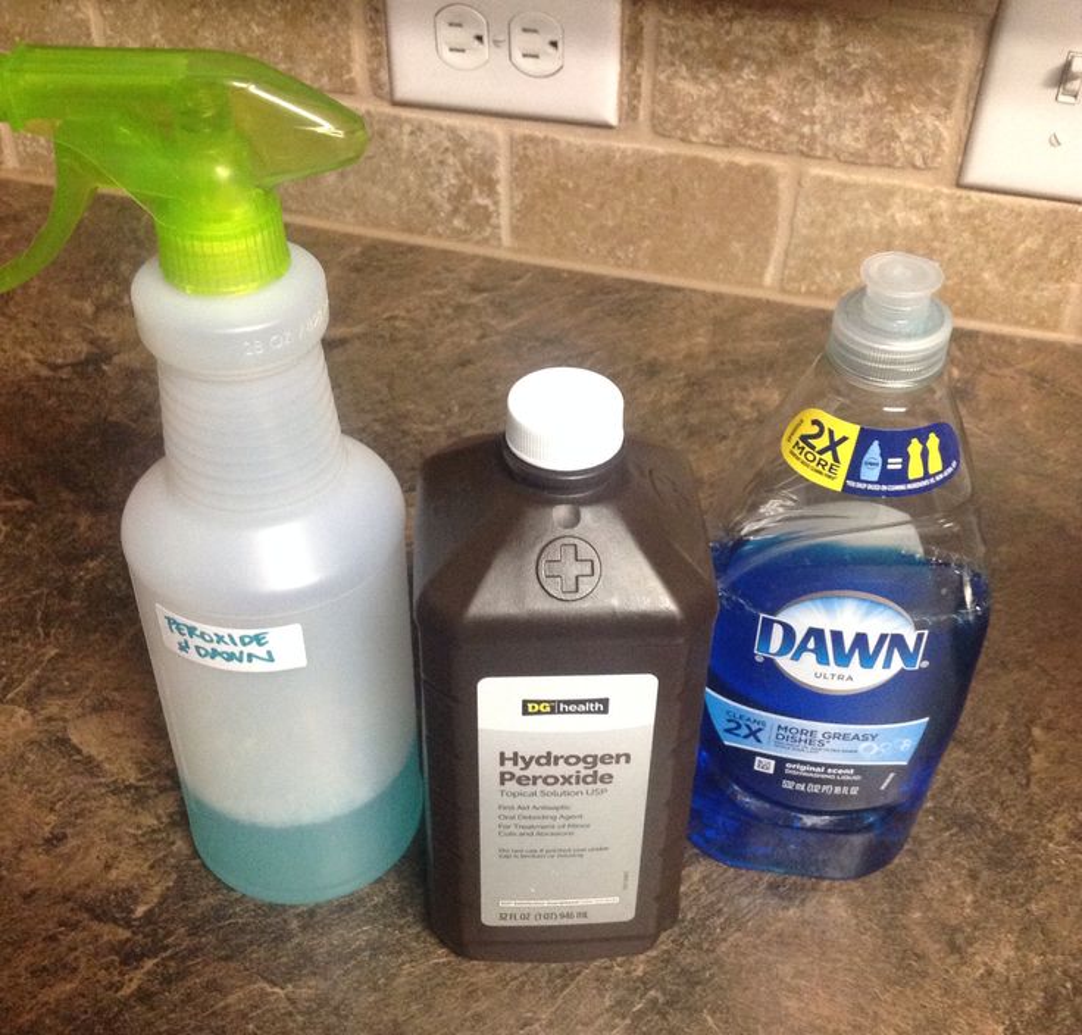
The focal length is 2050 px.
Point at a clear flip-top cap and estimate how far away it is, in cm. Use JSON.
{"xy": [893, 322], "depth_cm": 66.7}
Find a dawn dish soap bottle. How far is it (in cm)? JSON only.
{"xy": [844, 597], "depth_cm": 69.7}
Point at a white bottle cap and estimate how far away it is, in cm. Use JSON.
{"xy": [565, 419], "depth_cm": 64.2}
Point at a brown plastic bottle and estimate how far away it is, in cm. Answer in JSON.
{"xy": [559, 677], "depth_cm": 66.0}
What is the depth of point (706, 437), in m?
0.934
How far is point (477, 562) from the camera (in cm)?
64.9
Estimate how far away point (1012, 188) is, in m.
0.908
